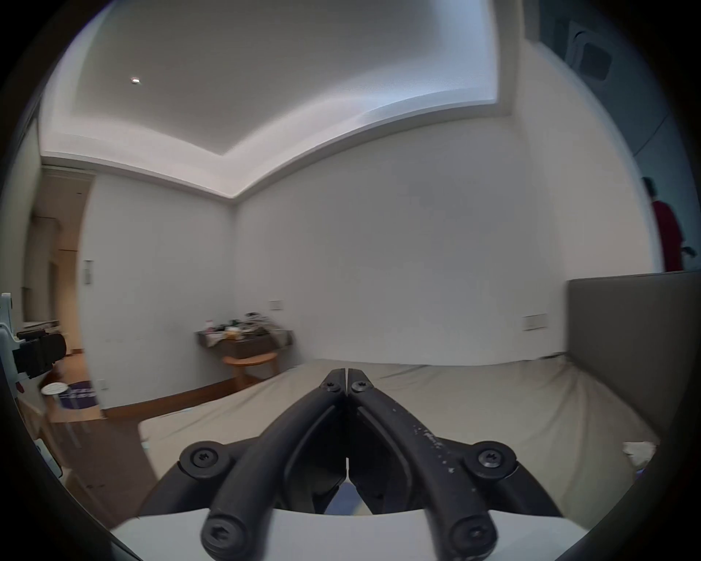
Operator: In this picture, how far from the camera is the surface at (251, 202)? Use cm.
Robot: In camera coordinates, the surface at (251, 202) has a depth of 240 cm.
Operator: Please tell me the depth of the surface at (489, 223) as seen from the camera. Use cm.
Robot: From the lens, the surface at (489, 223) is about 114 cm away.
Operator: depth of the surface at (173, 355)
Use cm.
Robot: The surface at (173, 355) appears at a camera distance of 153 cm.
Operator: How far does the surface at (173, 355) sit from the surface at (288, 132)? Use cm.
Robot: The distance separating the surface at (288, 132) and the surface at (173, 355) is roughly 261 cm.
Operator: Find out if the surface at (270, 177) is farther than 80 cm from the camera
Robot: Yes
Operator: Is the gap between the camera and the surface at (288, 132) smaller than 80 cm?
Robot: No
